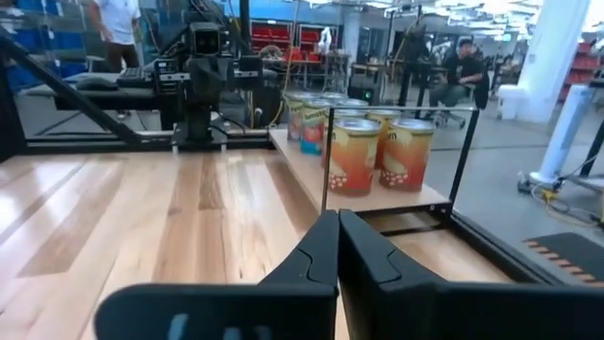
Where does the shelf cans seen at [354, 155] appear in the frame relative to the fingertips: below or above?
Above.
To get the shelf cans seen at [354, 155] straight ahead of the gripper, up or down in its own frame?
Down.
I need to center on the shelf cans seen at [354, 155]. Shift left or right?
Right.
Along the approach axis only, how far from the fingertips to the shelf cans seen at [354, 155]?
30.1 cm.
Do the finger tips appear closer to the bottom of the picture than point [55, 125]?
Yes.
